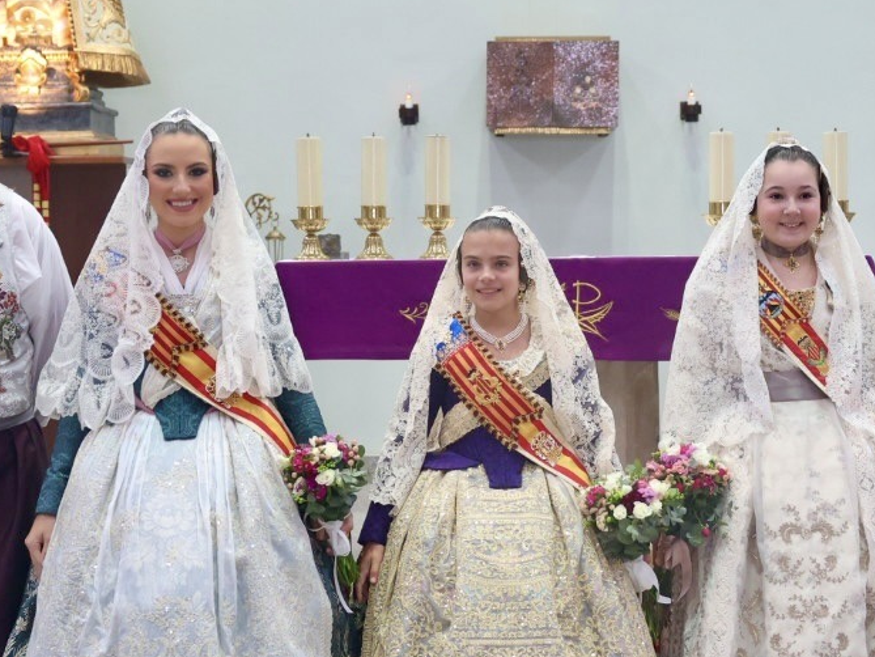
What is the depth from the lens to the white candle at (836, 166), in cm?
560.2
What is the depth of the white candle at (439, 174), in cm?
585.2
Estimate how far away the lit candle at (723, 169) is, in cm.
588.7
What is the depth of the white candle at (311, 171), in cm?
558.6
